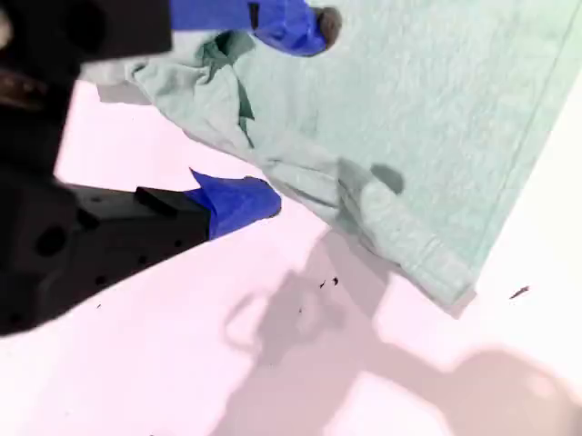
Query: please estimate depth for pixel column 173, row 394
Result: Close to 8.7 inches.
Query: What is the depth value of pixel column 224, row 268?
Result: Roughly 8.0 inches.
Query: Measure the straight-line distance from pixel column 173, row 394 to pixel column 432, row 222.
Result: Roughly 7.1 inches.
